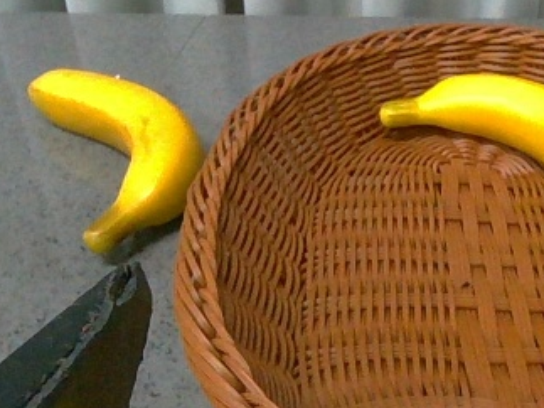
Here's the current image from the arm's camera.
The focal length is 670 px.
* **hand-frame displacement to the wicker basket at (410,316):** right by 1.9 cm, down by 14.7 cm, forward by 13.5 cm
* **lateral move to align with the smaller banana at (522,113):** right by 9.0 cm
* **the smaller banana at (522,113) camera range:** 37.7 cm
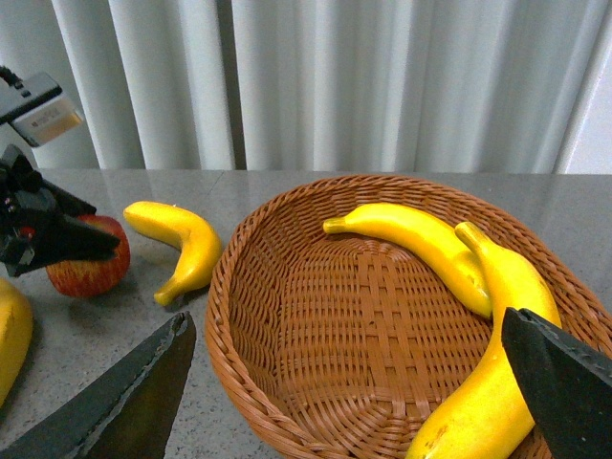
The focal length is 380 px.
* **hand-frame displacement to the wicker basket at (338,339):** right by 1.6 cm, down by 14.5 cm, forward by 13.5 cm
* **lateral move to align with the smaller banana at (15,311):** left by 22.9 cm
* **the smaller banana at (15,311) camera range:** 28.6 cm
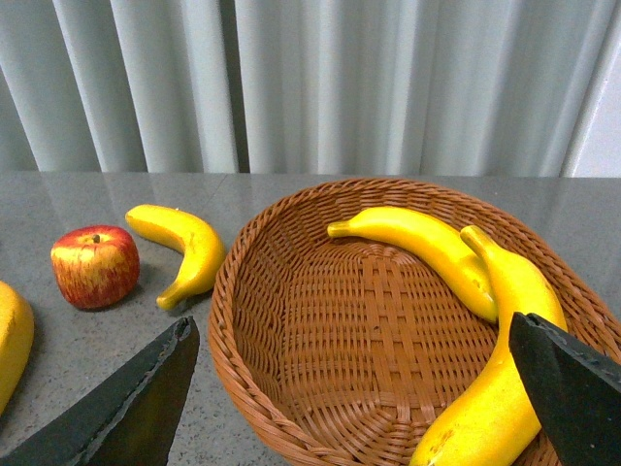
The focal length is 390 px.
* **hand-frame displacement to the wicker basket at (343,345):** right by 1.6 cm, down by 14.7 cm, forward by 13.7 cm
* **lateral move to align with the smaller banana at (16,313):** left by 23.2 cm
* **the smaller banana at (16,313) camera range:** 28.9 cm
